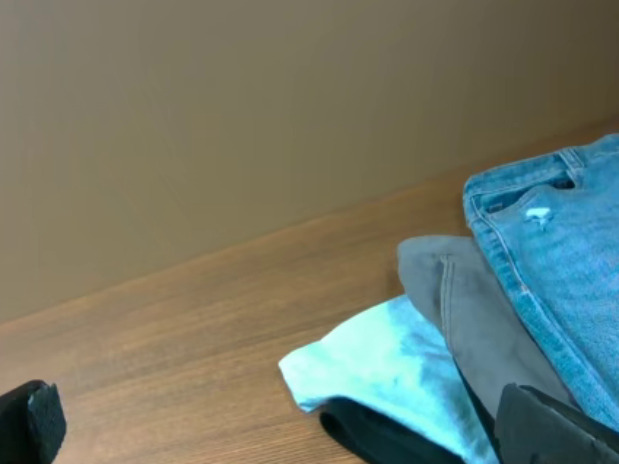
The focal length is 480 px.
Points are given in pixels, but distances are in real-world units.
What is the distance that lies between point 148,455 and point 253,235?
1.106ft

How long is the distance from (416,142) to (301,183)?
0.152 meters

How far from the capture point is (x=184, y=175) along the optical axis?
0.599m

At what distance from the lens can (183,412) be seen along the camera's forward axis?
388 mm

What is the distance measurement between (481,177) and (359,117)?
0.158m

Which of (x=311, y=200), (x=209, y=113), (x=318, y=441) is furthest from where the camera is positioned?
(x=311, y=200)

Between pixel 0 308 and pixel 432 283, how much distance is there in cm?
64.8

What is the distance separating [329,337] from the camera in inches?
15.80

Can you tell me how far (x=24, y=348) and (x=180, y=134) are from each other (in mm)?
346

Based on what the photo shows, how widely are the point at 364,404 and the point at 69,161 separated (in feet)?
1.582

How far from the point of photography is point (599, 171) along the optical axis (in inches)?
16.55

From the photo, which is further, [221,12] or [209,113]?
[209,113]

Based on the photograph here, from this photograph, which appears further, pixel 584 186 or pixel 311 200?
pixel 311 200

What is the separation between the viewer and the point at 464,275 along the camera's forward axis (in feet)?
1.090

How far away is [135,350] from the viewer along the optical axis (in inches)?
19.53

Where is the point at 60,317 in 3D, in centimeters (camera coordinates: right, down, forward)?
(-34.9, 12.0, 64.0)

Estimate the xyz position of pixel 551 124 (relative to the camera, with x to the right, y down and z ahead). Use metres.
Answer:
(0.294, -0.131, 0.595)

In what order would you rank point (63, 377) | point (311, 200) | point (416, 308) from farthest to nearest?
point (311, 200) > point (63, 377) > point (416, 308)

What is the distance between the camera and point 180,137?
57.6 centimetres

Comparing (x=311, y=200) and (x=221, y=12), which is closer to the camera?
(x=221, y=12)

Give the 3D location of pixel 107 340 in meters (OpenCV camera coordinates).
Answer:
(-0.236, 0.127, 0.537)

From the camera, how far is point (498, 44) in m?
0.547

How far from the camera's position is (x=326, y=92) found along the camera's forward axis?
0.561 m
